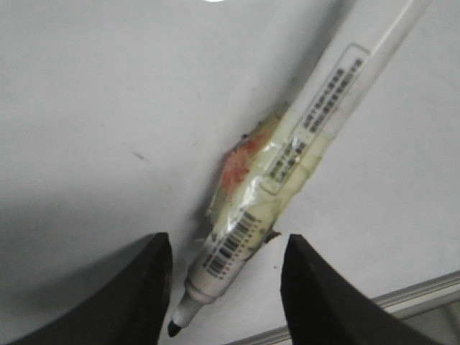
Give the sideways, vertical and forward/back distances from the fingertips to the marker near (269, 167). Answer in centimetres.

right: 1.1, then up: 3.4, then back: 0.5

